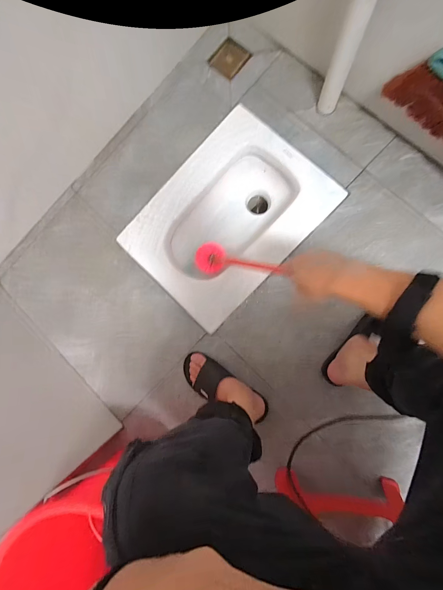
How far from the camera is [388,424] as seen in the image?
2.121 feet

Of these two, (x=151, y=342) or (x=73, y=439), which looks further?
(x=151, y=342)

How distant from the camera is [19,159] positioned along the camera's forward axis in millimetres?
668

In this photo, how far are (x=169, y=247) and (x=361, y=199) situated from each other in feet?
1.784

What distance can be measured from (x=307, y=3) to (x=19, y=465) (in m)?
1.248

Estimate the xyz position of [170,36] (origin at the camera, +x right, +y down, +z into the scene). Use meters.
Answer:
(-0.144, -0.725, 0.730)

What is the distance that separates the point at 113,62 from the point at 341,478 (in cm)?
123.6

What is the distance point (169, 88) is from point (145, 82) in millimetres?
70

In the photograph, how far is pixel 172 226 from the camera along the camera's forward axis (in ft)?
2.534

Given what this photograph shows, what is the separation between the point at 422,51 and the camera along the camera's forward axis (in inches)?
20.88

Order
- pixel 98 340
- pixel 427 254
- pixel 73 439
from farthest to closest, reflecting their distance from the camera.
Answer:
pixel 98 340 > pixel 427 254 > pixel 73 439

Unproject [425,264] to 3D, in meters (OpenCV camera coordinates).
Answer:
(0.513, -0.077, 0.655)

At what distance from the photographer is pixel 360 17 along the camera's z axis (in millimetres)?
500

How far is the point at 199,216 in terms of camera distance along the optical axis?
32.90 inches

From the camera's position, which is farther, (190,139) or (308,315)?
(190,139)

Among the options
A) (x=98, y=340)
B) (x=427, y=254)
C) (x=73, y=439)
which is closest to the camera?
(x=73, y=439)

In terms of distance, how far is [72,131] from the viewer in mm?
705

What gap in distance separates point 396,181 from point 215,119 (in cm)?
53.5

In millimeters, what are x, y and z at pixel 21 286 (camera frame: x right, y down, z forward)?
(-632, -28, 824)

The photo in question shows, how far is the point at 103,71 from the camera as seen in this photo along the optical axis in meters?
0.687

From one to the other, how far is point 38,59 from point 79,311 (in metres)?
0.610

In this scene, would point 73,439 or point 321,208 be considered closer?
point 73,439

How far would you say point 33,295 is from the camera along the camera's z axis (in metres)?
0.813
